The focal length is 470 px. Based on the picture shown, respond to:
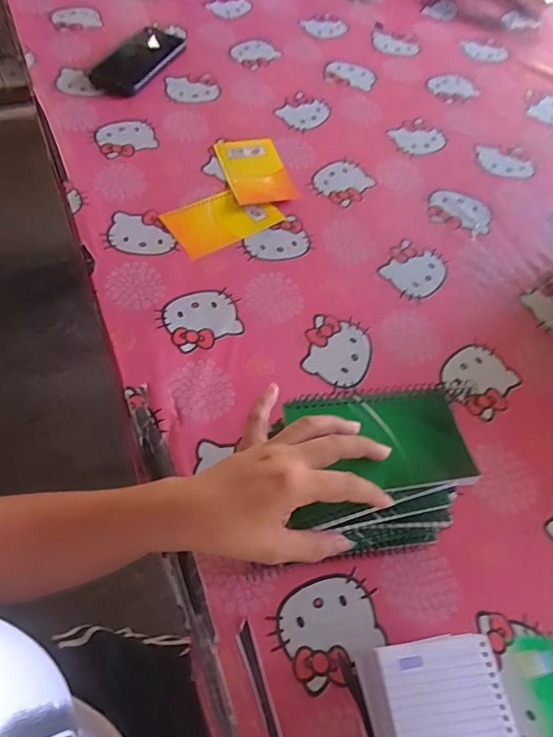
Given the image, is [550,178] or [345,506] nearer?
[345,506]

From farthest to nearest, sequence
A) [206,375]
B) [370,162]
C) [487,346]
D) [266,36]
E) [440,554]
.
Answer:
1. [266,36]
2. [370,162]
3. [487,346]
4. [206,375]
5. [440,554]

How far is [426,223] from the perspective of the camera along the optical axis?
626mm

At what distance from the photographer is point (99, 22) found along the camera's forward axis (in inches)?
32.01

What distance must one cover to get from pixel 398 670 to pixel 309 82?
78.4 cm

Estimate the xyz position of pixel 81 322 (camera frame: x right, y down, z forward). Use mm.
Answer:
(-661, -140, 1574)

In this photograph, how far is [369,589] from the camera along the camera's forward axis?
0.364m

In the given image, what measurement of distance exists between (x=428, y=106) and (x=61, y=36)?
584mm

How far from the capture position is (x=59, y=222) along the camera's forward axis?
149.8cm

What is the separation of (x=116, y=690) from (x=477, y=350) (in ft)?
1.670

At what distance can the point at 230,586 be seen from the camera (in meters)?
0.349

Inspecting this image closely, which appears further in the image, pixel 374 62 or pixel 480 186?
pixel 374 62

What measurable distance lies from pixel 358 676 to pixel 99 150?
2.210 feet

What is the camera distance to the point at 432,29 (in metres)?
0.928

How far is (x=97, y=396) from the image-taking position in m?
1.513

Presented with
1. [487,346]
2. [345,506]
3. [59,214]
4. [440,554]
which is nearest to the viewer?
[345,506]

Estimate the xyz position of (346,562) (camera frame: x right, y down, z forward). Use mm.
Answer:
(56, 162, 372)

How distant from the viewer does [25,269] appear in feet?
5.433

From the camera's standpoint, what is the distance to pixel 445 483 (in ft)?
1.116

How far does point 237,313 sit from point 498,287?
0.308 meters

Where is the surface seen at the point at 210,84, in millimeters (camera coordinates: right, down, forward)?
(-101, -412, 754)

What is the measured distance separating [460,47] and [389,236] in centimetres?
49.3

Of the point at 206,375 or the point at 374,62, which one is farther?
the point at 374,62
